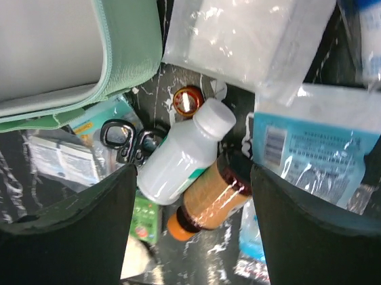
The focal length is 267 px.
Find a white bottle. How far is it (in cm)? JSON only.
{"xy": [178, 155], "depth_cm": 21.5}
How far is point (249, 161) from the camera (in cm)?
22.7
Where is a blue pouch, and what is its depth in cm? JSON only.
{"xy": [317, 140], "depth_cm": 19.7}
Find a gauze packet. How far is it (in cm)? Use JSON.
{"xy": [249, 25], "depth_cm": 18.8}
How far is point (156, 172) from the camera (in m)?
0.222
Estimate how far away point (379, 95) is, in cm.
18.2
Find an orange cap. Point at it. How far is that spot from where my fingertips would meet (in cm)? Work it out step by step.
Where the fingertips would meet: at (194, 171), depth ≈ 14.9 cm
Orange cap: at (179, 229), depth ≈ 24.7 cm
Forward = object depth - fingertip depth = 24.7 - 14.9 = 9.8 cm
Right of the fingertips ≈ -1.6 cm
Down from the fingertips ≈ 6.7 cm
Total distance = √(forward² + right² + down²) = √(9.8² + (-1.6)² + 6.7²) = 12.0 cm
